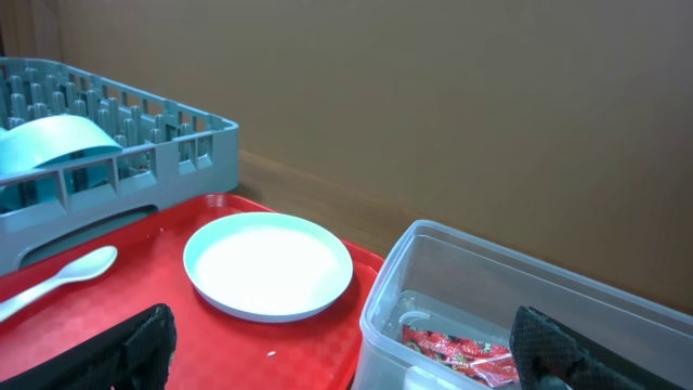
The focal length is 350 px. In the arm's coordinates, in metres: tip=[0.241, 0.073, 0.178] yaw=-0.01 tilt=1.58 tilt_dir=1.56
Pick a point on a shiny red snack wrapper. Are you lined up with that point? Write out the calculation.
Shiny red snack wrapper: at (480, 359)
Where the gripper would land if lowered vertically: below the image
Error right in the image ≈ 0.164 m
Error up in the image ≈ 0.160 m
Image right, in the arm's axes = (cos(yaw), sin(yaw)) = (cos(-0.01), sin(-0.01)) = (1.000, -0.010)
Image up, in the arm's axes = (-sin(yaw), cos(yaw)) = (0.010, 1.000)
Move = error right · image right + error up · image up = 0.164 · (1.000, -0.010) + 0.160 · (0.010, 1.000) = (0.166, 0.158) m
New position = tip + move = (0.241, 0.073) + (0.166, 0.158) = (0.407, 0.231) m
Length of the move = √(0.166² + 0.158²) = 0.229 m
Lined up (within 0.02 m)? 0.229 ≥ 0.02, so no
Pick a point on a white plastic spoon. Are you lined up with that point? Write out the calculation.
White plastic spoon: at (90, 265)
Where the gripper would land if lowered vertically: below the image
Error right in the image ≈ -0.214 m
Error up in the image ≈ 0.205 m
Image right, in the arm's axes = (cos(yaw), sin(yaw)) = (cos(-0.01), sin(-0.01)) = (1.000, -0.010)
Image up, in the arm's axes = (-sin(yaw), cos(yaw)) = (0.010, 1.000)
Move = error right · image right + error up · image up = -0.214 · (1.000, -0.010) + 0.205 · (0.010, 1.000) = (-0.212, 0.207) m
New position = tip + move = (0.241, 0.073) + (-0.212, 0.207) = (0.029, 0.280) m
Length of the move = √((-0.212)² + 0.207²) = 0.296 m
Lined up (within 0.02 m)? 0.296 ≥ 0.02, so no
